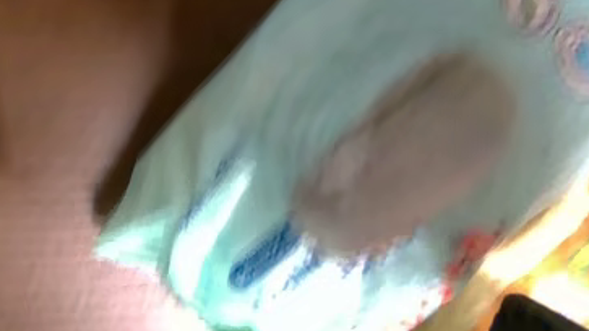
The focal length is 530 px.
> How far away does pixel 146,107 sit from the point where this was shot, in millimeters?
114 mm
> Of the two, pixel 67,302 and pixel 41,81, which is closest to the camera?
pixel 41,81
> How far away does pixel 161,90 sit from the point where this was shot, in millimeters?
114 mm
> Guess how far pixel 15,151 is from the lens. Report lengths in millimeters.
111 mm
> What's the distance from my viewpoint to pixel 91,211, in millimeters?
121 mm
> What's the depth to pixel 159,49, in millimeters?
110 mm
